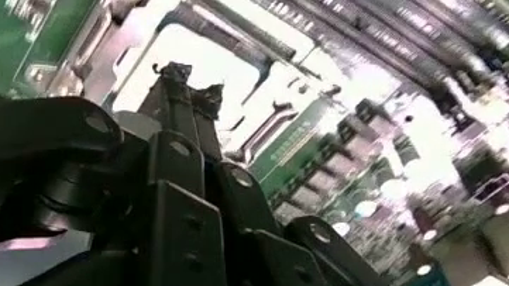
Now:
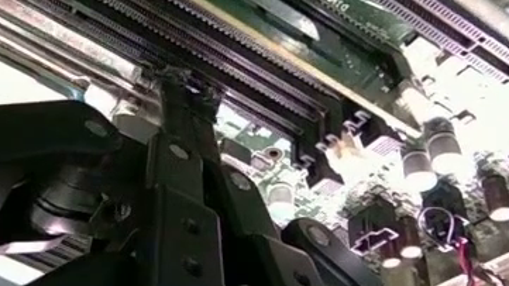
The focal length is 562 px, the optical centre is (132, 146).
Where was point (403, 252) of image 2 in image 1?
out of view
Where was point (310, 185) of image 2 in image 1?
[461, 130]
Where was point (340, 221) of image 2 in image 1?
[453, 180]
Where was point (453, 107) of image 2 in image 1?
out of view
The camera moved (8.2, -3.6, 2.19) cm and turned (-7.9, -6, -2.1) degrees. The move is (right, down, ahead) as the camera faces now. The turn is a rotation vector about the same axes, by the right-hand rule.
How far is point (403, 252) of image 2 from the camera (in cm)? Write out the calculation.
Match in image 1: out of view, so can't triangulate
Depth ≈ 17.3 cm
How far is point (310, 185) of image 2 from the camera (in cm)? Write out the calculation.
Match in image 1: (461, 130)
Lens distortion: small
With the camera's turn undone = (461, 130) rotated by (7.9, 6, 2.1) degrees = (552, 62)
Shift in x = 552 - 310 = 242 px
Pixels from centre = 552 - 132 = 420 px
Depth = (focal length * move right - pixels from centre * move ahead) / shift = (562 * 8.2 - 420 * 2.19) / 242 = (4608.4 - 919.8) / 242 = 3688.6 / 242 = 15.2 cm
